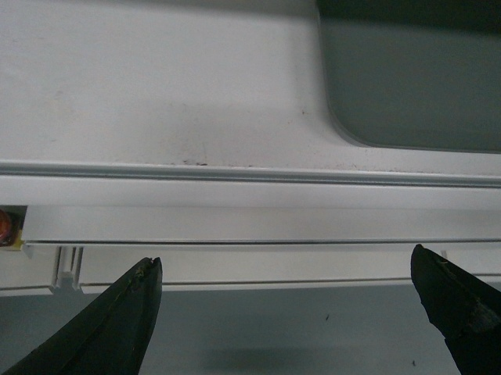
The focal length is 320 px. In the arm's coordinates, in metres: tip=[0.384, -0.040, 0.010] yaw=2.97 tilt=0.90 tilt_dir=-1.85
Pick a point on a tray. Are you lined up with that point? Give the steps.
Tray: at (415, 78)
Going straight down, the gripper lands at: (255, 286)
Offset right in the image ≈ 0.129 m
Offset up in the image ≈ 0.156 m
Image right, in the arm's axes = (cos(yaw), sin(yaw)) = (cos(2.97), sin(2.97)) = (-0.985, 0.171)
Image up, in the arm's axes = (-sin(yaw), cos(yaw)) = (-0.171, -0.985)
Move = offset right × image right + offset up × image up = 0.129 × (-0.985, 0.171) + 0.156 × (-0.171, -0.985) = (-0.154, -0.132) m
Goal = tip + move = (0.384, -0.040) + (-0.154, -0.132) = (0.230, -0.172) m
Distance to move = √((-0.154)² + (-0.132)²) = 0.203 m
Lined up (within 0.02 m)? 0.203 ≥ 0.02, so no
